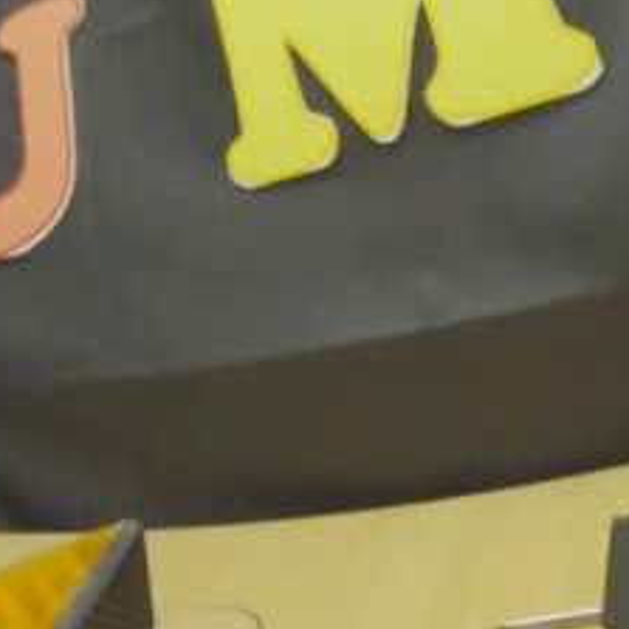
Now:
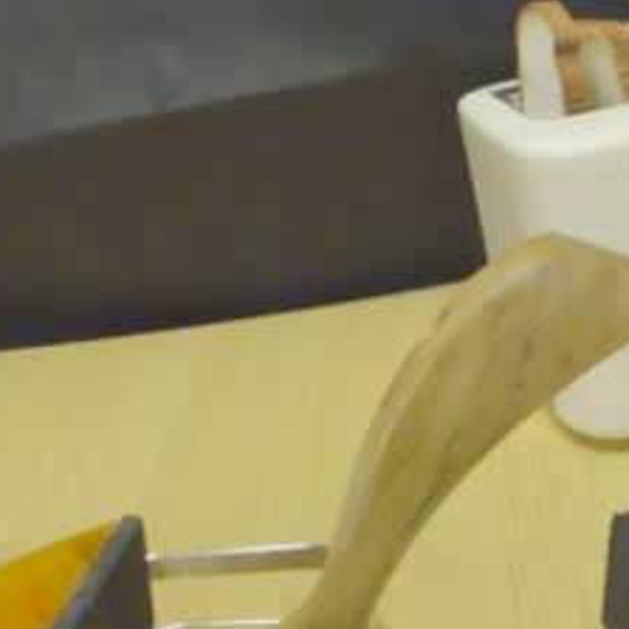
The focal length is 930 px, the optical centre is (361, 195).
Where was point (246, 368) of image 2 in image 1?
[511, 535]
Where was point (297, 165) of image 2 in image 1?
[547, 367]
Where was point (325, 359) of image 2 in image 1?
[572, 515]
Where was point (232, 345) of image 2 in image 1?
[494, 519]
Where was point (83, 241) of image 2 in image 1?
[358, 434]
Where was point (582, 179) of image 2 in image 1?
out of view
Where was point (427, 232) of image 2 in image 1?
out of view
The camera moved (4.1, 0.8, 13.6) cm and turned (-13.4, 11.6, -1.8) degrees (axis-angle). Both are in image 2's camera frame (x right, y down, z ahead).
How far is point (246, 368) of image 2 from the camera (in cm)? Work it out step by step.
Match in image 1: (511, 535)
Lens distortion: too large to triangulate
Depth ≈ 58.7 cm
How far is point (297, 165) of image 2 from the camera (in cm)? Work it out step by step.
Match in image 1: (547, 367)
Lens distortion: too large to triangulate
Depth ≈ 65.1 cm
